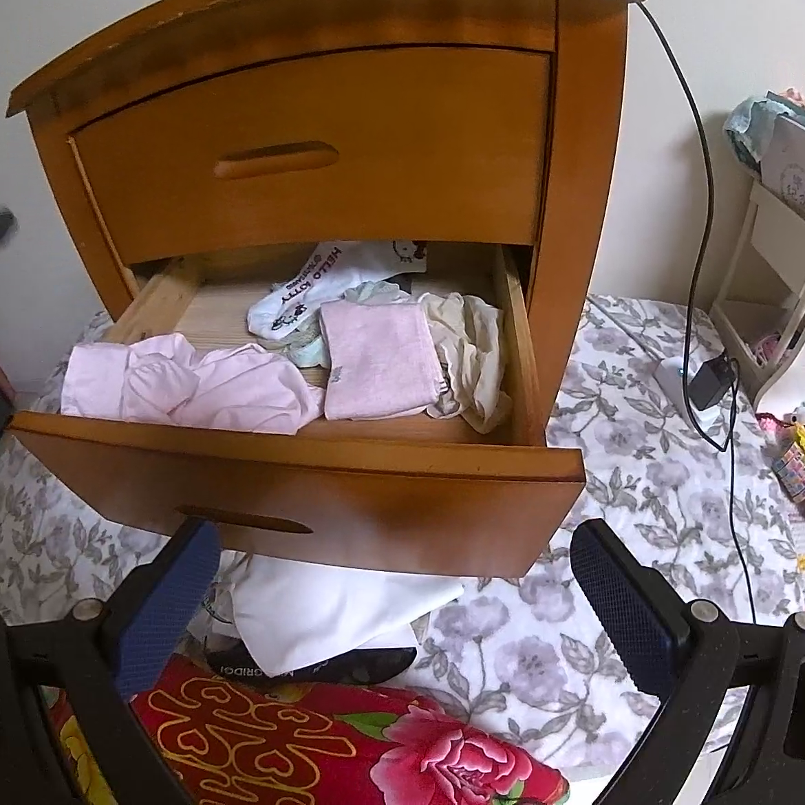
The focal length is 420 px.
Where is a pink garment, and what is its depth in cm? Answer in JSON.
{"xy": [385, 368], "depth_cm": 29.7}
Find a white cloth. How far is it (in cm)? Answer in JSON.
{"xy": [340, 265], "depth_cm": 39.8}
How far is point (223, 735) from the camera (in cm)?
17.8
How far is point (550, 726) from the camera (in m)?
0.279
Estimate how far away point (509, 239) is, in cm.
28.9
